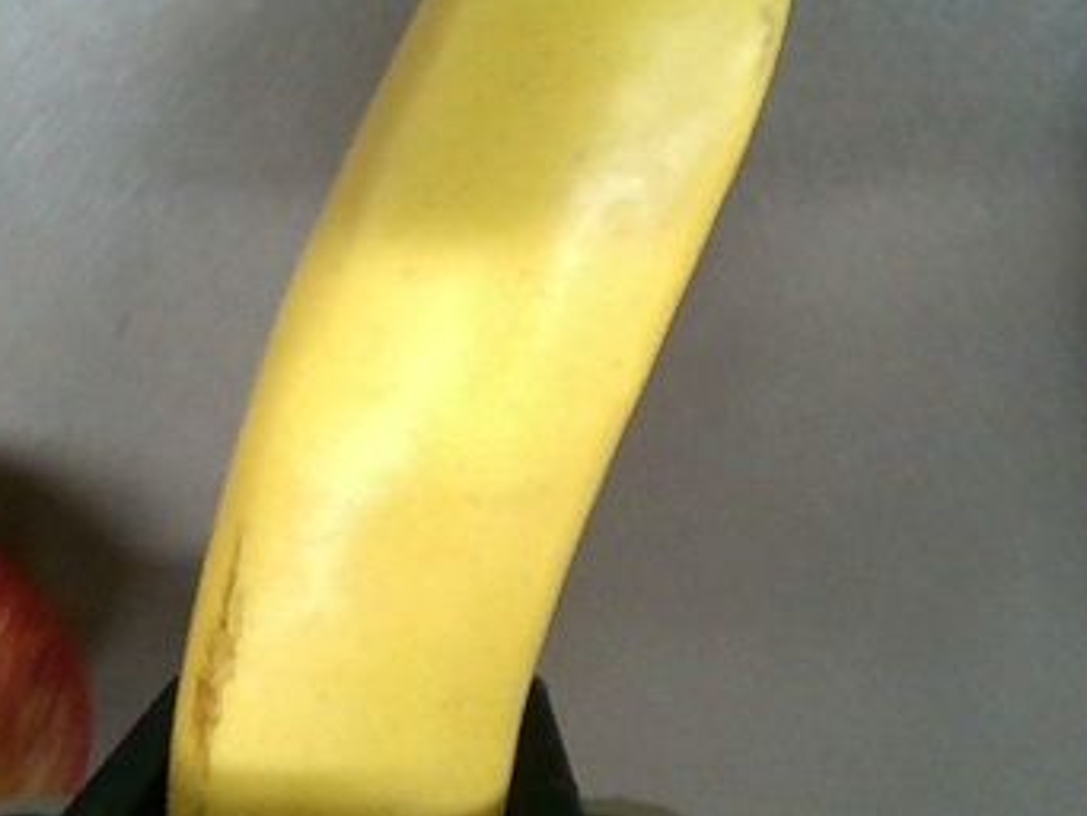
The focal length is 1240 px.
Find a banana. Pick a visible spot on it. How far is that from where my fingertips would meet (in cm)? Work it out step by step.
Where the fingertips would meet: at (350, 786), depth ≈ 16.4 cm
Banana: at (556, 129), depth ≈ 10.7 cm
Ahead = object depth − fingertip depth = 10.7 − 16.4 = -5.7 cm
Right of the fingertips ≈ 2.1 cm
Down from the fingertips ≈ -7.9 cm
Total distance = √(ahead² + right² + down²) = √((-5.7)² + 2.1² + (-7.9)²) = 10.0 cm
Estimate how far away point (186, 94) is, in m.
0.173
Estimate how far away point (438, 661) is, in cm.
11.4
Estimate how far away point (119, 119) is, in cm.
17.4
